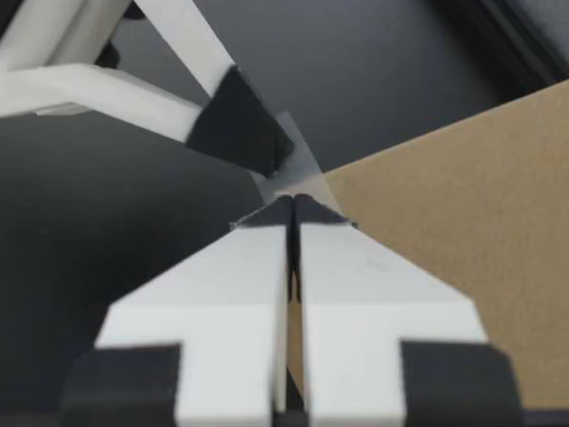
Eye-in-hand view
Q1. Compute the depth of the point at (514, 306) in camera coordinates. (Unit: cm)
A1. 16.2 centimeters.

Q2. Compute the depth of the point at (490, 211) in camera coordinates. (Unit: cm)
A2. 17.0 centimeters.

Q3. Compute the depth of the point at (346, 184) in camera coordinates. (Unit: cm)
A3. 17.4 centimeters.

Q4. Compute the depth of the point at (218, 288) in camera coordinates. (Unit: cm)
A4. 7.4 centimeters.

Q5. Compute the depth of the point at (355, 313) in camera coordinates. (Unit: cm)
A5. 6.6 centimeters.

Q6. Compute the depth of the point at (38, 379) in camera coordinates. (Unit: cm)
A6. 26.2 centimeters.

